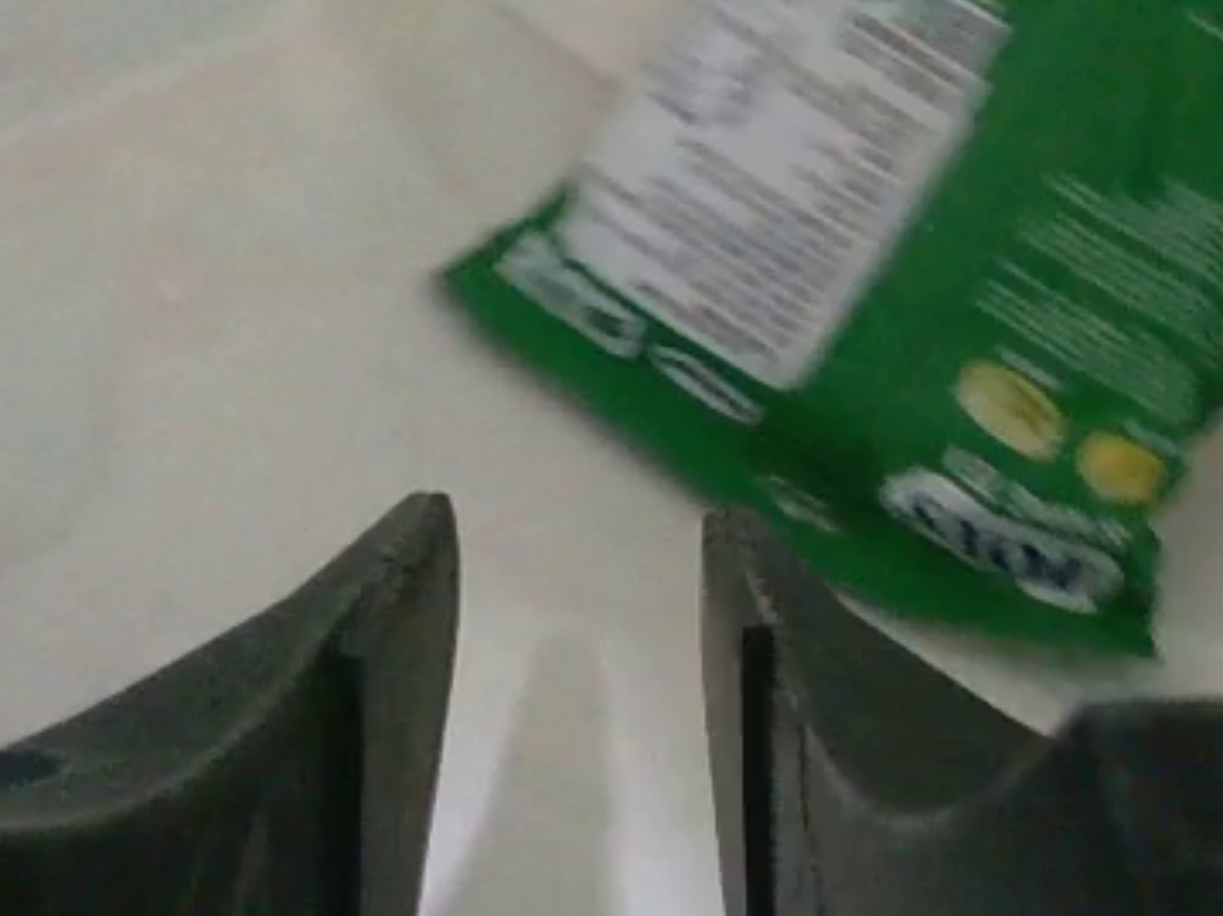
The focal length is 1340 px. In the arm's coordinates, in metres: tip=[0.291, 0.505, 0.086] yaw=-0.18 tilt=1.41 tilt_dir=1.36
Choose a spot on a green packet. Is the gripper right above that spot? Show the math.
Green packet: at (1108, 35)
Going straight down, the gripper lands at: (508, 696)
Gap right in the picture ~ 0.088 m
Gap up in the picture ~ 0.101 m
Picture right, in the arm's axes = (cos(yaw), sin(yaw)) = (cos(-0.18), sin(-0.18)) = (0.984, -0.179)
Picture up, in the arm's axes = (-sin(yaw), cos(yaw)) = (0.179, 0.984)
Move = gap right * picture right + gap up * picture up = 0.088 * (0.984, -0.179) + 0.101 * (0.179, 0.984) = (0.105, 0.084) m
Goal = tip + move = (0.291, 0.505) + (0.105, 0.084) = (0.396, 0.589) m
Length of the move = sqrt(0.105**2 + 0.084**2) = 0.134 m
Lined up (within 0.02 m)? 0.134 >= 0.02, so no
